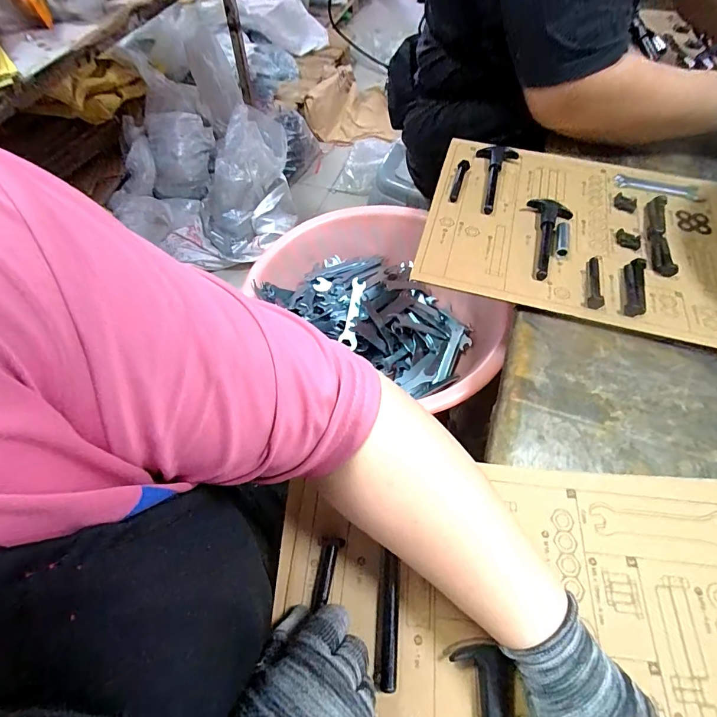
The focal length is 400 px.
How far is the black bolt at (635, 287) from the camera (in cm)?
44.6
